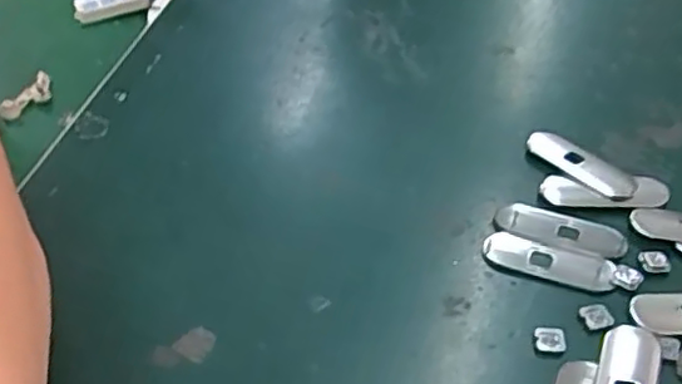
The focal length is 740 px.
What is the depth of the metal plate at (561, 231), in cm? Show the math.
Endpoints: (495, 214), (628, 248)
True span ≈ 5.4 cm
Span in the image = sqrt((628 - 495)^2 + (248 - 214)^2) = 137 px
Distance = focal length * true span / span in the image = 740 * 5.4 / 137 = 29.2 cm
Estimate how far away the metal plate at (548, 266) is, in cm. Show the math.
Endpoints: (482, 245), (613, 280)
True span ≈ 5.2 cm
Span in the image = sqrt((613 - 482)^2 + (280 - 245)^2) = 136 px
Distance = focal length * true span / span in the image = 740 * 5.2 / 136 = 28.3 cm
